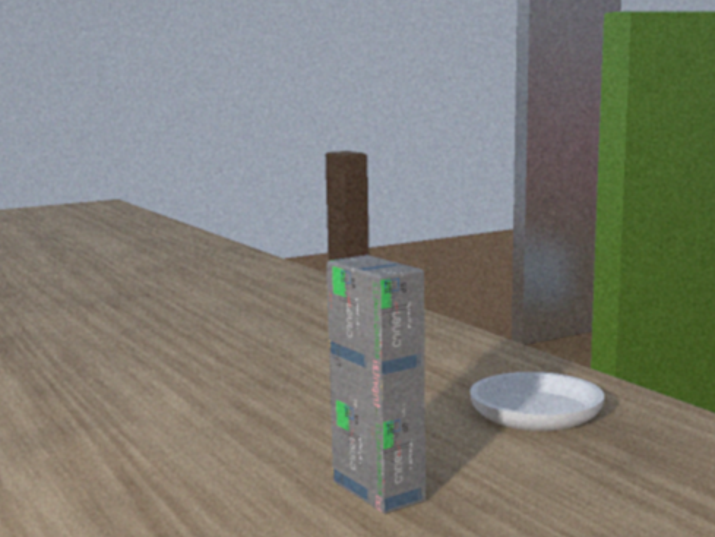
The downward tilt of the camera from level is 12°.
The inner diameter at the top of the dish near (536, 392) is 5cm.
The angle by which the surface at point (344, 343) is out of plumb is 0°.
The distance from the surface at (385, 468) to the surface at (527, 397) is 14cm.
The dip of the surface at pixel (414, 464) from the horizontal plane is 90°.
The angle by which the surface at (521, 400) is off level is 1°.
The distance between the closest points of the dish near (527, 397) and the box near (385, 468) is 7cm.
